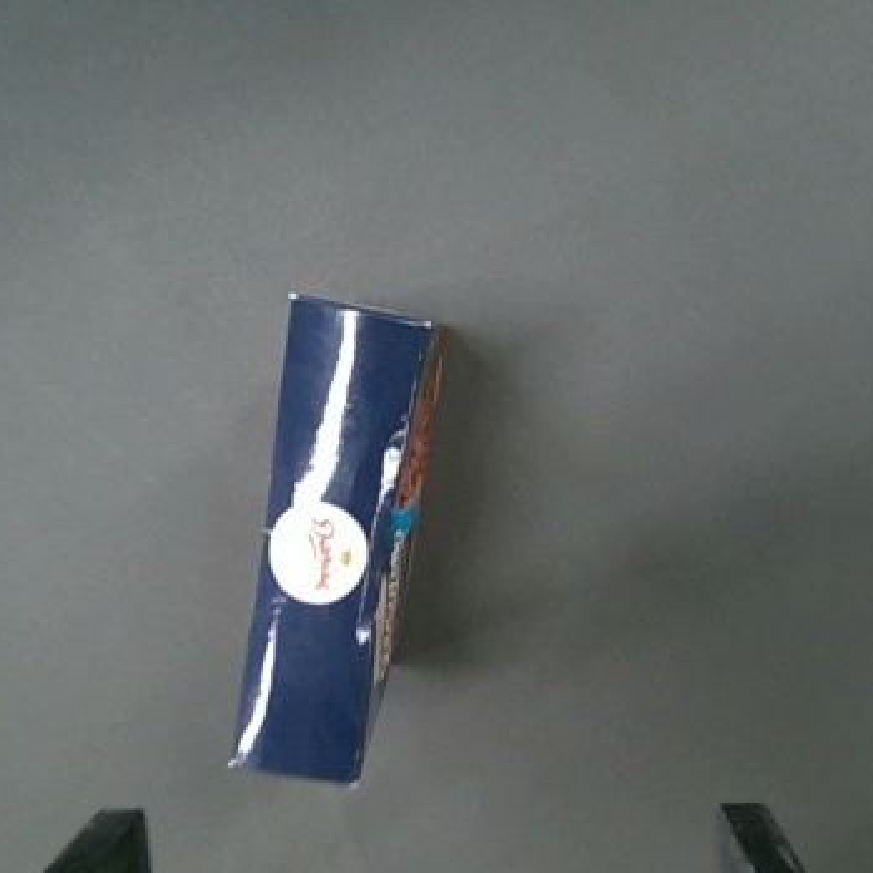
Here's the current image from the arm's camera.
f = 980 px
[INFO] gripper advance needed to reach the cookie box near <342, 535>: 5.0 inches
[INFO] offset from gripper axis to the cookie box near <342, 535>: 1.3 inches to the left / 0.8 inches up
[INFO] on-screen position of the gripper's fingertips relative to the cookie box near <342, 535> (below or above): below
